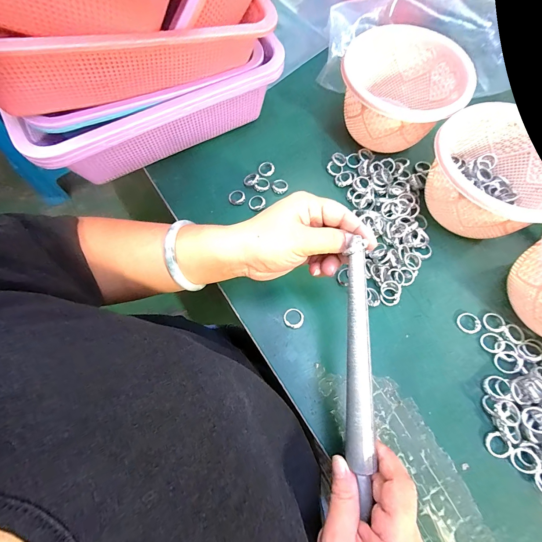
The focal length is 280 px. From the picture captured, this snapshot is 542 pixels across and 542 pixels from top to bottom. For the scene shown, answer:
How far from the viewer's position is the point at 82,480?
0.120 meters

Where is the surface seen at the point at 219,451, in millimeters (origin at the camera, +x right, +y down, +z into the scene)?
(-30, 105, 162)

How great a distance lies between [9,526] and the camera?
102 millimetres

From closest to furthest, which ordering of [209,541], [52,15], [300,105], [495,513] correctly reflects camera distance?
[209,541] < [52,15] < [495,513] < [300,105]

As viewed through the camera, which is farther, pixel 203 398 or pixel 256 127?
pixel 256 127

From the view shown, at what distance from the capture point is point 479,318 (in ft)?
1.009

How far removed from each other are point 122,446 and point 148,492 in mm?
25

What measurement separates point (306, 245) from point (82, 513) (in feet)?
0.631

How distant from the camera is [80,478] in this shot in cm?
12.0

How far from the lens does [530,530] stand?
0.800ft

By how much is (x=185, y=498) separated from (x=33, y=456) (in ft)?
0.235

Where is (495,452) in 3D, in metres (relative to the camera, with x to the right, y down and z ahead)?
(0.212, 0.171, 0.261)

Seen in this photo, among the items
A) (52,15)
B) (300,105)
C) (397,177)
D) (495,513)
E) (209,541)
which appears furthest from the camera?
(300,105)

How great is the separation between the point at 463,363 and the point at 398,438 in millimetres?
105

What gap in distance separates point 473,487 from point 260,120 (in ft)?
1.578

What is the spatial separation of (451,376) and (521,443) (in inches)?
3.01

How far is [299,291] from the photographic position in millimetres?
316

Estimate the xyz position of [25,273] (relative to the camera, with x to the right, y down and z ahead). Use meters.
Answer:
(-0.163, 0.001, 0.185)

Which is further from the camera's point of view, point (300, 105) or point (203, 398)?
point (300, 105)

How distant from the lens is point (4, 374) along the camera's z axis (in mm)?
120

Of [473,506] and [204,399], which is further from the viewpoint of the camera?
[473,506]

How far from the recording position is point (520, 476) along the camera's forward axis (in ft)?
0.843

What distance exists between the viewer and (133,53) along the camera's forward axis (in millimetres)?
245
